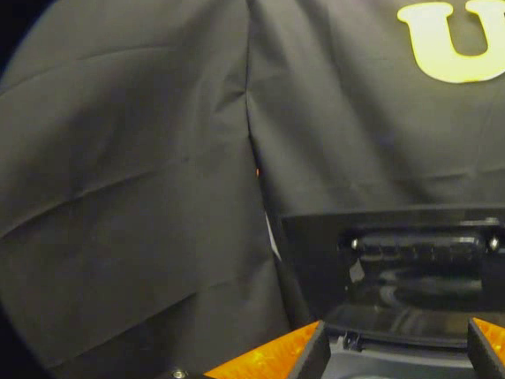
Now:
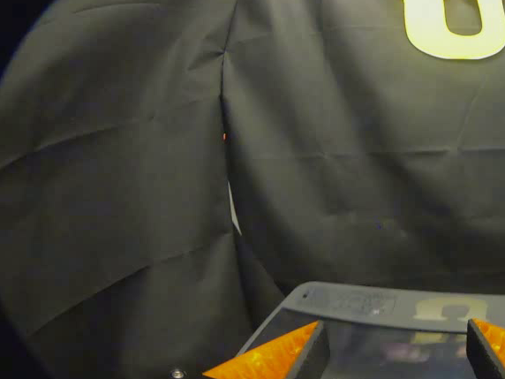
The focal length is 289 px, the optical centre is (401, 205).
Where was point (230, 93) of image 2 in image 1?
[258, 132]
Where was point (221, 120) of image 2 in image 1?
[252, 158]
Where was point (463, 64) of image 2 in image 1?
[473, 86]
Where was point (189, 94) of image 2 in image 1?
[217, 136]
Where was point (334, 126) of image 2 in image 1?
[358, 158]
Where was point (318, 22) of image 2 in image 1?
[329, 56]
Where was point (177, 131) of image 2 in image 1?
[212, 171]
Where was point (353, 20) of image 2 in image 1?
[363, 52]
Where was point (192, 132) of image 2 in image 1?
[226, 172]
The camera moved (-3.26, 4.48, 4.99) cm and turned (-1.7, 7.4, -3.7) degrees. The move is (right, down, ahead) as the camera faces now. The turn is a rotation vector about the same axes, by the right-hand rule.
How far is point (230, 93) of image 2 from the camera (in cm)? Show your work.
Same point in image 1: (258, 132)
Lens distortion: too large to triangulate
Depth ≈ 57.1 cm
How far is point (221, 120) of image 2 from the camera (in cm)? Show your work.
Same point in image 1: (252, 158)
Lens distortion: too large to triangulate
Depth ≈ 57.6 cm
